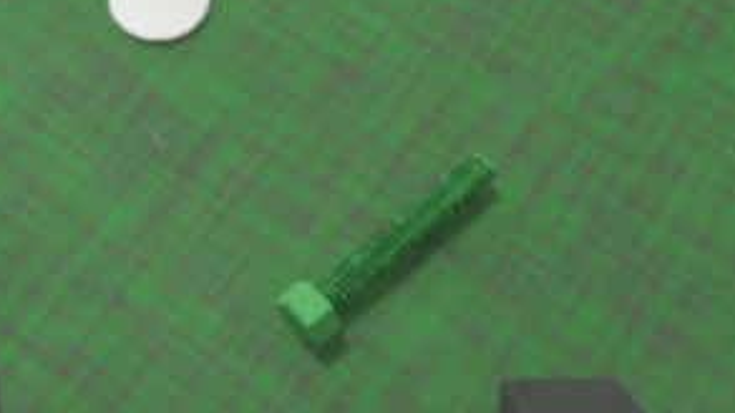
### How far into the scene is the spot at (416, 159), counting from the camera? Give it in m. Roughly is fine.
The camera is 0.20 metres from the spot at (416, 159).

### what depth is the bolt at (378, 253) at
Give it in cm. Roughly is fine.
The camera is 18 centimetres from the bolt at (378, 253).

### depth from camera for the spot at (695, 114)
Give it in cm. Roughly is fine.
Maybe 21 centimetres.

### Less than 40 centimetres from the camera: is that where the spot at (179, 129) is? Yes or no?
yes

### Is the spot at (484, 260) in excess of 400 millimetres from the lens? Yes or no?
no

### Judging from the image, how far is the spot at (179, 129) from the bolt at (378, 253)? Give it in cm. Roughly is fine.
Around 5 centimetres, point to point.

